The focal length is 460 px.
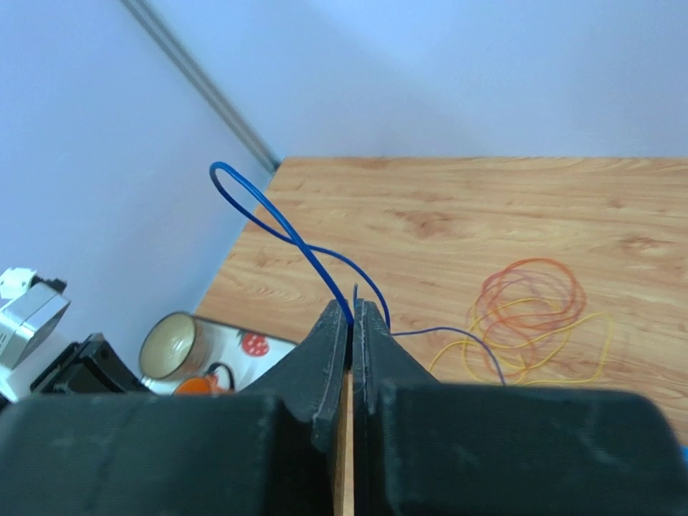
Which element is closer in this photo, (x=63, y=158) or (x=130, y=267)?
(x=63, y=158)

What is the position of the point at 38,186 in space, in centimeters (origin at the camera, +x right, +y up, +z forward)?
(-50.0, 11.7, 75.6)

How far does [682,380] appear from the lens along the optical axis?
0.499m

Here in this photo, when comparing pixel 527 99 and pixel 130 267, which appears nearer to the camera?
pixel 527 99

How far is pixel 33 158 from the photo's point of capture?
0.745m

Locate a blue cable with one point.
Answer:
(263, 221)

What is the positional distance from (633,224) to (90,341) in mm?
652

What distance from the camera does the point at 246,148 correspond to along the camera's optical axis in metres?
1.065

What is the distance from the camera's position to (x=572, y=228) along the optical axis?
0.656 m

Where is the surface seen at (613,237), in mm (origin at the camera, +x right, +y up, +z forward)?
(368, 28, 622)

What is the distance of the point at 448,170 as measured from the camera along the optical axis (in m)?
0.830

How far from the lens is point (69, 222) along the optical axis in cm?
79.9

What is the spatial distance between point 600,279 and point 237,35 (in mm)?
697

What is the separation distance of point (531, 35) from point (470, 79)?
0.112 metres

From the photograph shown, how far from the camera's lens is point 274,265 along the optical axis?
2.984 feet

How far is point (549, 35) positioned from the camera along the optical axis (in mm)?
564

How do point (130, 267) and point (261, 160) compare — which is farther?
point (261, 160)

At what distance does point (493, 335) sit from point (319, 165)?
0.560m
